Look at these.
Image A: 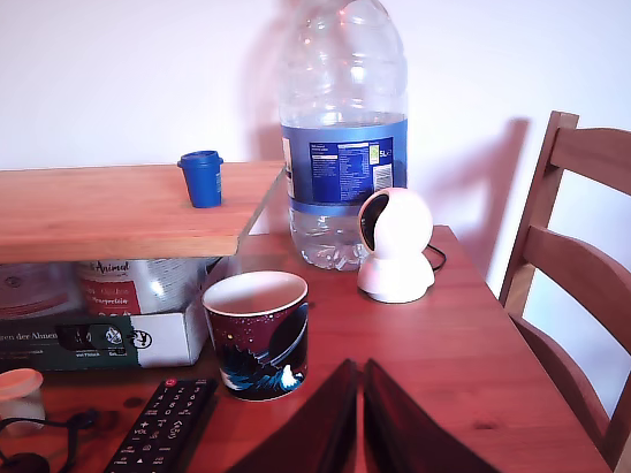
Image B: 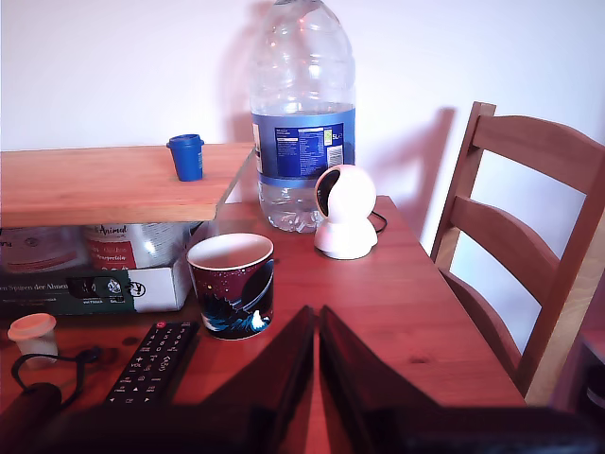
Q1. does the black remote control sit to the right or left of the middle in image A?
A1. left

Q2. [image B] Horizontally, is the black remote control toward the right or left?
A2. left

